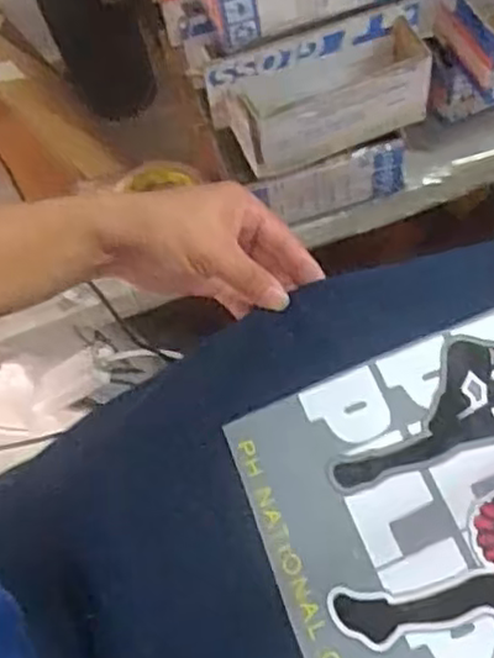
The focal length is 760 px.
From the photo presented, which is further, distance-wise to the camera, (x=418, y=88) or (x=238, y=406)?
(x=418, y=88)

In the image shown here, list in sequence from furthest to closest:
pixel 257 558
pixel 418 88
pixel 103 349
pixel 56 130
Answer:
1. pixel 103 349
2. pixel 56 130
3. pixel 418 88
4. pixel 257 558

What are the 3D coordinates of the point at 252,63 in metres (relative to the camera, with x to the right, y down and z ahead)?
(0.005, -0.208, 0.590)

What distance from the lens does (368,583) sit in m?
0.428

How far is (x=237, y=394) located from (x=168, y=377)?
4.8cm

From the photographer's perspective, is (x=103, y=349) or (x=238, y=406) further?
(x=103, y=349)

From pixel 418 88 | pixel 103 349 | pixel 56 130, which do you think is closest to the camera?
pixel 418 88

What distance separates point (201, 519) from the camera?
1.510 feet

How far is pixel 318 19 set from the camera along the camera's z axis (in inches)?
22.58

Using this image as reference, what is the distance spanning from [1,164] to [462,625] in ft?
1.833

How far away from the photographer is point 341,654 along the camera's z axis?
416 millimetres

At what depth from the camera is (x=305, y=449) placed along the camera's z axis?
46.6 centimetres

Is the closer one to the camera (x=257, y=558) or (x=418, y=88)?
(x=257, y=558)

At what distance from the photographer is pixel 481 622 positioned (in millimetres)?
412

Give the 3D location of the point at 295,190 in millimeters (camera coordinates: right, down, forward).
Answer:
(43, -120, 652)

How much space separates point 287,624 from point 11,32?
0.564 meters

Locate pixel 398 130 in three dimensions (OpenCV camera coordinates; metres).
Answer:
(0.129, -0.169, 0.631)

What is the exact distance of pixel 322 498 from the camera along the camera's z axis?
1.485 ft

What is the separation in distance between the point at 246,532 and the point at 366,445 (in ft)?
0.287

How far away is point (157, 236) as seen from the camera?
470mm

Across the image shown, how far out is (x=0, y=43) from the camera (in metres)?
0.690

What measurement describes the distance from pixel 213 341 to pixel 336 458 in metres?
0.111

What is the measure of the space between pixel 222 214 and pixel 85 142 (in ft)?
0.902
